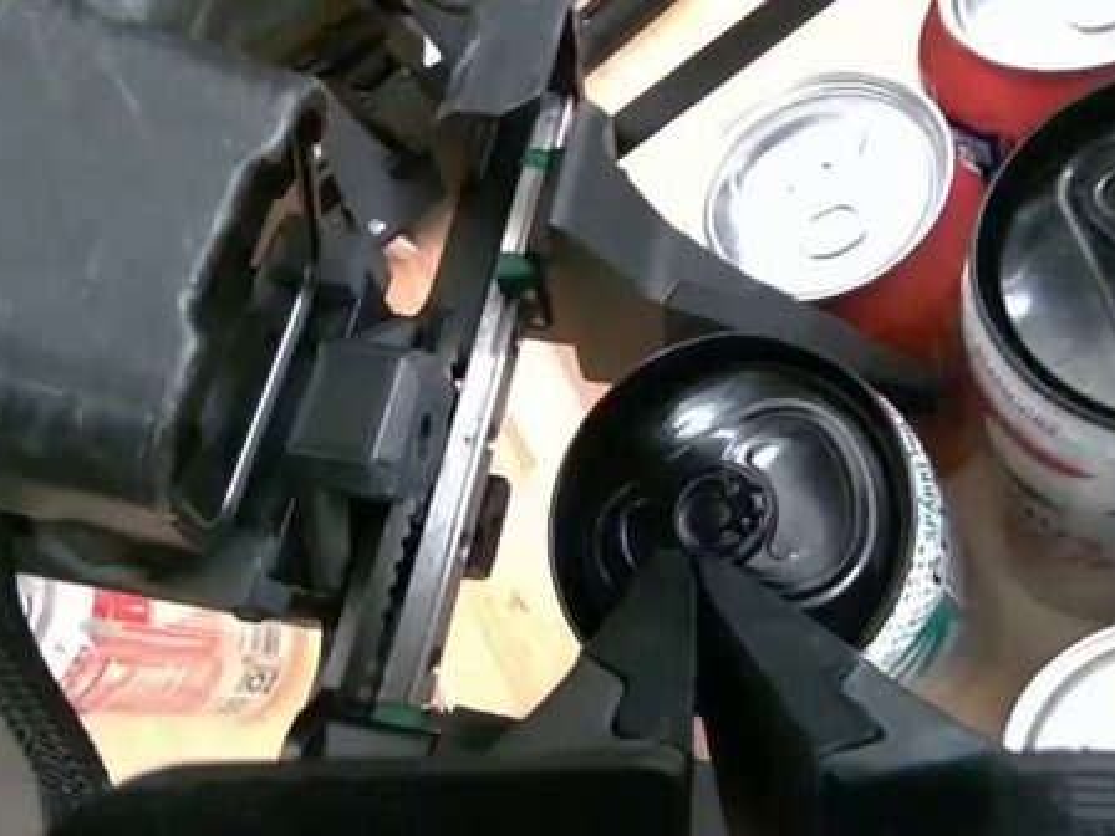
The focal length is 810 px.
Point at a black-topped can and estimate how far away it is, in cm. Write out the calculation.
Location: (745, 459)
Opposite edges: (562, 471), (946, 525)
Size in the image = √((946 − 562)² + (525 − 471)²) = 388 px
Real size ≈ 5.9 cm
Distance = focal length × real size / size in the image = 810 × 5.9 / 388 = 12.3 cm
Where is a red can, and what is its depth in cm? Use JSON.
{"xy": [844, 187], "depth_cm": 16.0}
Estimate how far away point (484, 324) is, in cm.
14.7
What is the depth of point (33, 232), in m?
0.079
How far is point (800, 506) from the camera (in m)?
0.118
